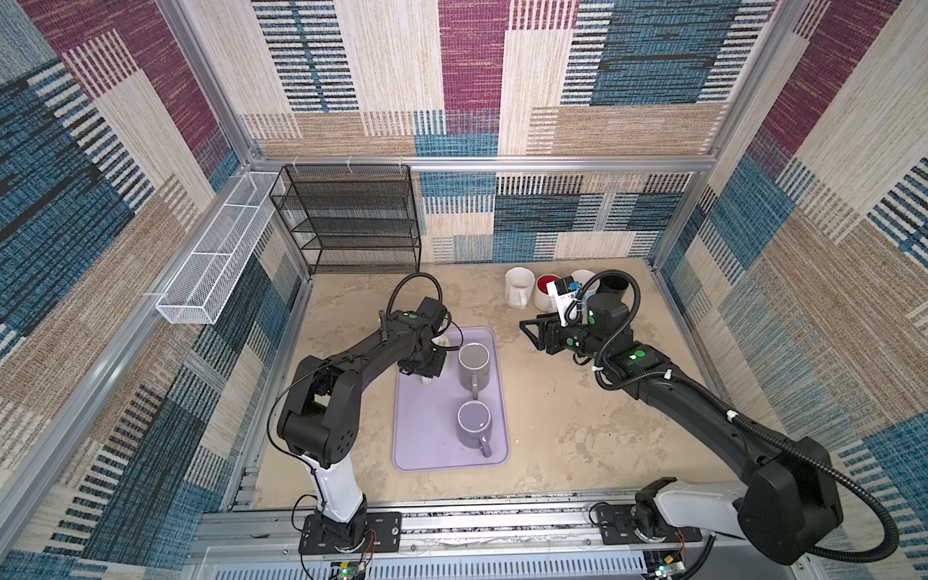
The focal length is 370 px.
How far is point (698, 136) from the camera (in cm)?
93.8
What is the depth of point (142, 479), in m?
0.64
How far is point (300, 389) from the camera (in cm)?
49.9
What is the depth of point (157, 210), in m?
0.68
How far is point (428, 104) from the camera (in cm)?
86.1
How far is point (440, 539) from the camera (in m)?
0.74
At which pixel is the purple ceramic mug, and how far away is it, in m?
(474, 420), 0.809 m
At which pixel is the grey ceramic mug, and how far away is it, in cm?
(473, 357), 88.1 cm
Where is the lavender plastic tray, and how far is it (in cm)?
(425, 413), 92.9 cm
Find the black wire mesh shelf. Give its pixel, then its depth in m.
(344, 219), 1.128 m
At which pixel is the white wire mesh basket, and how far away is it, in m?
(204, 285), 0.729 m
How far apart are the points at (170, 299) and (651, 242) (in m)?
1.29
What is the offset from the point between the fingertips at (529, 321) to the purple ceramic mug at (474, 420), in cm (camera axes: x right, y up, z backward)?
-11.9, -21.9, -0.4
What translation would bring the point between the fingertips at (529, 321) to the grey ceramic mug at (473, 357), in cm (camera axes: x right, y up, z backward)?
-12.0, -9.1, -7.7
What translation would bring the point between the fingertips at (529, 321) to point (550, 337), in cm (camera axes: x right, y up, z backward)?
2.5, -2.6, 9.9
